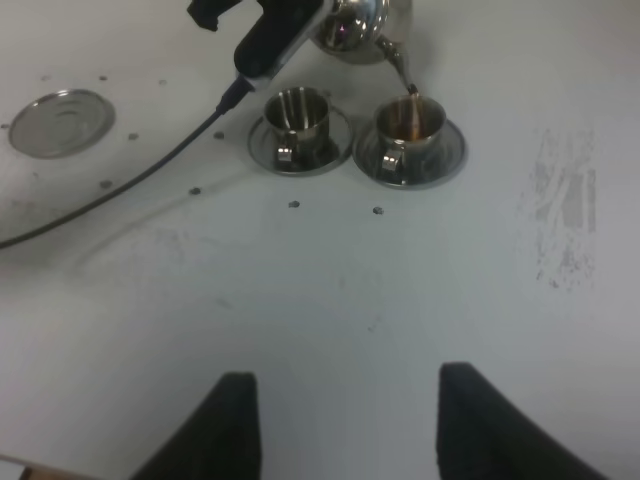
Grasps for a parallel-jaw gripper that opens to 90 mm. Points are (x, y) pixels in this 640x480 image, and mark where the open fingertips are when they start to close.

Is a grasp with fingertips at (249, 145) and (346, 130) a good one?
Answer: Yes

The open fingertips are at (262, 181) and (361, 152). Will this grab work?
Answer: No

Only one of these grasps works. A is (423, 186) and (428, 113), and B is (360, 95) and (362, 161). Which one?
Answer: A

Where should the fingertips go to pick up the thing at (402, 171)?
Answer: [[357, 166], [462, 153]]

